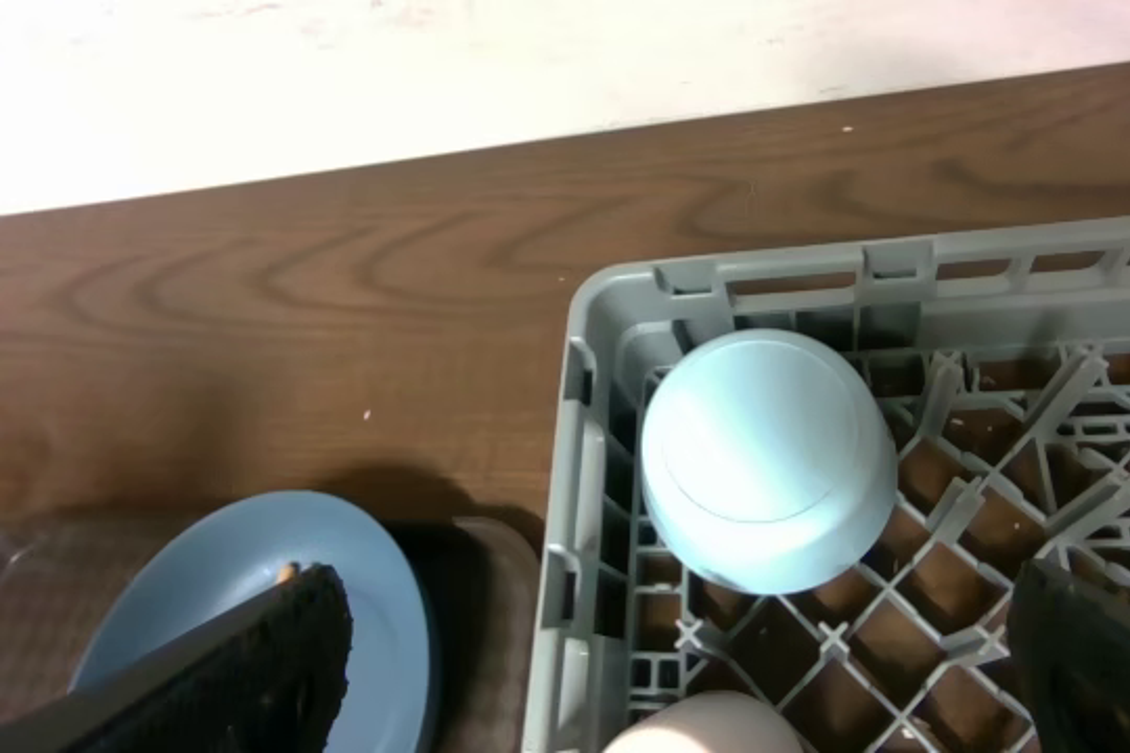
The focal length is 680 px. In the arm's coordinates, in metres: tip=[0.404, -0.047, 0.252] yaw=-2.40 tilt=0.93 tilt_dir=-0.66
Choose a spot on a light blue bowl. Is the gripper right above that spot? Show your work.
Light blue bowl: at (285, 526)
Going straight down, the gripper lands at: (784, 696)
Error right in the image ≈ -0.271 m
Error up in the image ≈ 0.086 m
Image right, in the arm's axes = (cos(yaw), sin(yaw)) = (cos(-2.40), sin(-2.40)) = (-0.737, -0.675)
Image up, in the arm's axes = (-sin(yaw), cos(yaw)) = (0.675, -0.737)
Move = error right × image right + error up × image up = -0.271 × (-0.737, -0.675) + 0.086 × (0.675, -0.737) = (0.258, 0.120) m
Goal = tip + move = (0.404, -0.047) + (0.258, 0.120) = (0.662, 0.073) m
Distance to move = √(0.258² + 0.120²) = 0.285 m
Lined up (within 0.02 m)? 0.285 ≥ 0.02, so no
